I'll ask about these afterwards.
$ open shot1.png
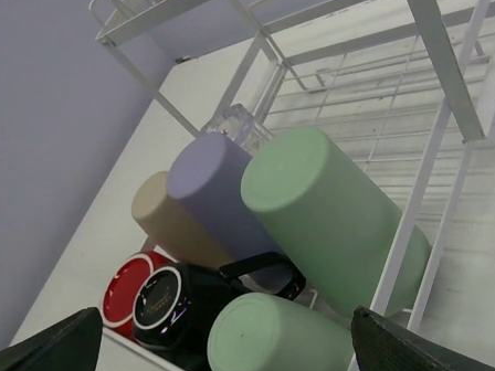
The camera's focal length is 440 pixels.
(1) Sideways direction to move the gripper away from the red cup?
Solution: right
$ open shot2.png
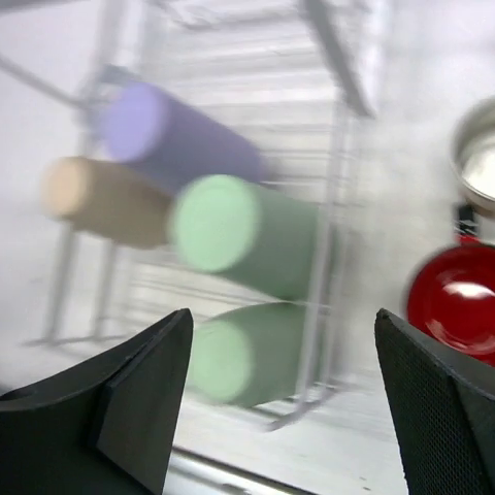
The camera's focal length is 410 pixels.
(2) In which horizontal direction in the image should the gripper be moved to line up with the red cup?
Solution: right
